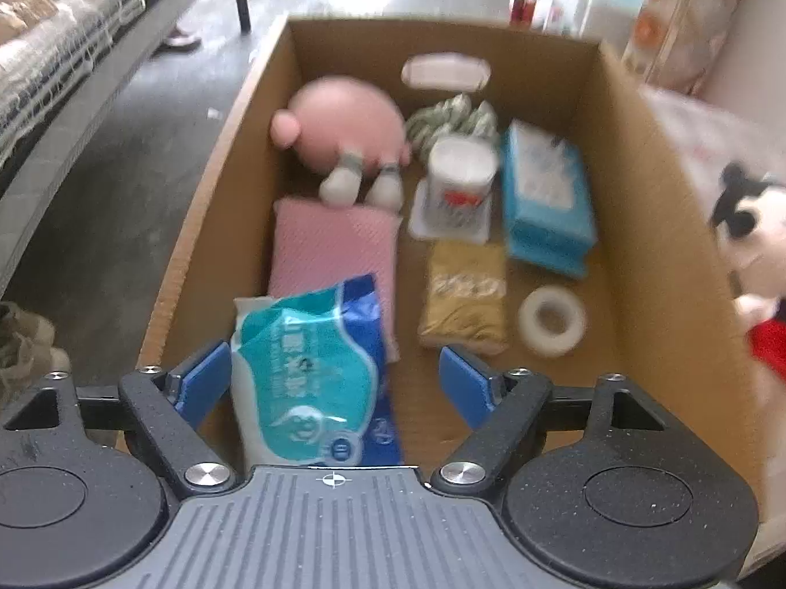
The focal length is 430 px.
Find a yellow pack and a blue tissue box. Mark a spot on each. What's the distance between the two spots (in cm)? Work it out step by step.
Yellow pack: pixel (464, 295), depth ≈ 25.9 cm
Blue tissue box: pixel (545, 197), depth ≈ 29.5 cm
Offset in the image plane ≈ 10.1 cm
Depth offset = 29.5 - 25.9 = 3.6 cm
Total distance = √(offset in the image plane² + depth offset²) = √(10.1² + 3.6²) = 10.7 cm
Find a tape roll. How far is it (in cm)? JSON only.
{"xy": [552, 321], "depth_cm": 26.6}
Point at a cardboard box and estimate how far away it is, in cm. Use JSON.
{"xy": [220, 191], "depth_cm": 21.4}
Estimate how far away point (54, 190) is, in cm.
57.6
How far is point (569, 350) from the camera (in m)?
0.26
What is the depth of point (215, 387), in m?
0.12
